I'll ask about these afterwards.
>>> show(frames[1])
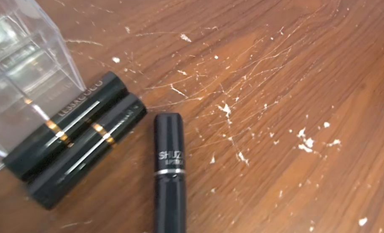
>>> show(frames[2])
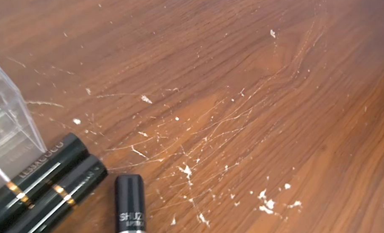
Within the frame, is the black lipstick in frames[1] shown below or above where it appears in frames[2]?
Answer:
Above.
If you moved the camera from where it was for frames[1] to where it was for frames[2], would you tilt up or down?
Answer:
Up.
